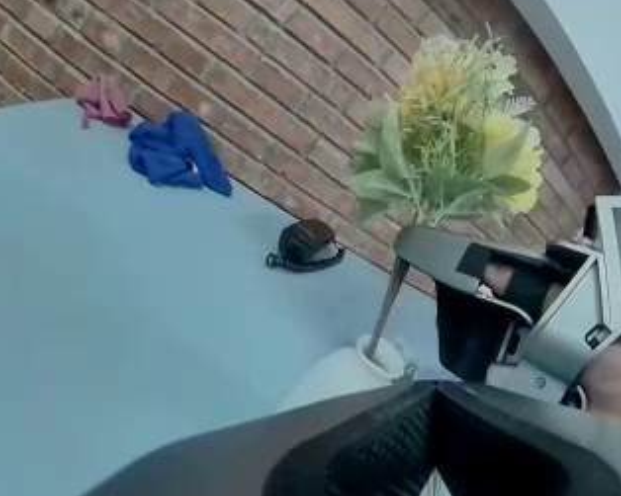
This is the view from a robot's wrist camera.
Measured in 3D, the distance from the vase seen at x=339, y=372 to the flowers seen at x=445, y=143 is 16.5 centimetres.
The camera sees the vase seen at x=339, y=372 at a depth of 19.2 centimetres.
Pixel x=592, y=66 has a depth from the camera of 36.9 centimetres.
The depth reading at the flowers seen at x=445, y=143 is 16.8 centimetres.
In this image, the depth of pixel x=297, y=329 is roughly 38.1 centimetres.
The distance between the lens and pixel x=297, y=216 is 67.9 centimetres.
